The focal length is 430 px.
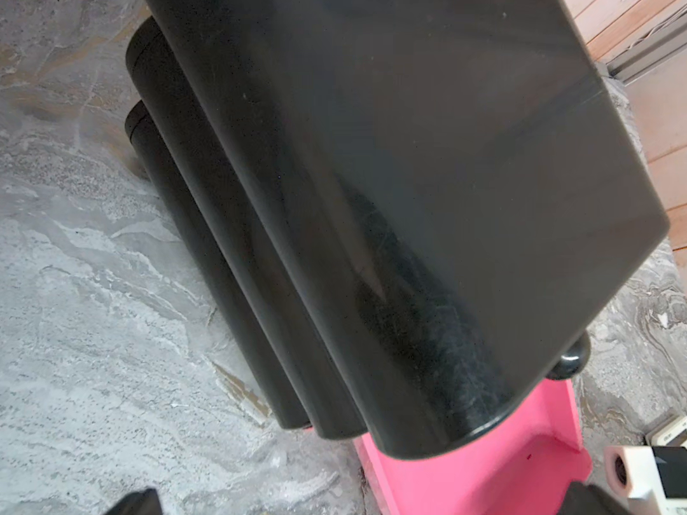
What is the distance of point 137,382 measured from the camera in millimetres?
254

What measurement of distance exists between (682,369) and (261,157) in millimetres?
599

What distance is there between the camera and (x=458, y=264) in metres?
0.138

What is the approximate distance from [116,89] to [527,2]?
0.249 m

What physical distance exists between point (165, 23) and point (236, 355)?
0.189m

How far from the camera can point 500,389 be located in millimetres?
136

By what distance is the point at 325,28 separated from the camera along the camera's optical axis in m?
0.133

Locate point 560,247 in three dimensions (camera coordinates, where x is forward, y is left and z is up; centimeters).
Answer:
(16.5, -8.6, 0.4)

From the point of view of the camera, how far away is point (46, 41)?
27.3cm

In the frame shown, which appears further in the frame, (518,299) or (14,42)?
(14,42)

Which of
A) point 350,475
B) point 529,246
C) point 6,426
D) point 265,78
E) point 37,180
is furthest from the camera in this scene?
point 350,475

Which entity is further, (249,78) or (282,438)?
(282,438)

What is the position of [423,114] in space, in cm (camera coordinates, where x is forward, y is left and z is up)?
(14.5, -2.8, 4.6)

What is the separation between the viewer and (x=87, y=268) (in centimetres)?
25.6

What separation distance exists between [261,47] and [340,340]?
3.55 inches

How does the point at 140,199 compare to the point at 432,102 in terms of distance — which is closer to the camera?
the point at 432,102

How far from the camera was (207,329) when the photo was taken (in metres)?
0.276

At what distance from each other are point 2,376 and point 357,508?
0.730 ft

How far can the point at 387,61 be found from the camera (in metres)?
0.142

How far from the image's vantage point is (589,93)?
0.648 feet

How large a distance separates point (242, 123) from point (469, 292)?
90 mm

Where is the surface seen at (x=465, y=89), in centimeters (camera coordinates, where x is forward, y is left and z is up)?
(15.7, -4.5, 5.8)

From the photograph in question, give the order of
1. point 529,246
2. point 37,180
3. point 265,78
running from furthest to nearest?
point 37,180, point 529,246, point 265,78
